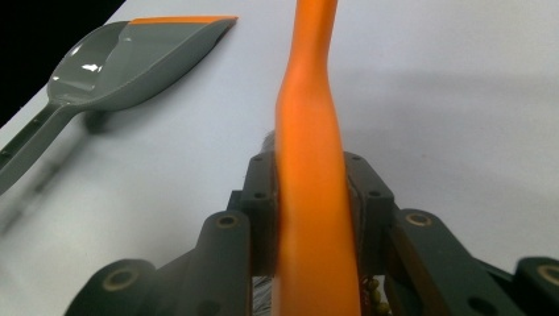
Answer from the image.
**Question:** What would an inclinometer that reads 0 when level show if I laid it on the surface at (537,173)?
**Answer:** 0°

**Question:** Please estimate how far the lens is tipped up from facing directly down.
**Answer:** 38°

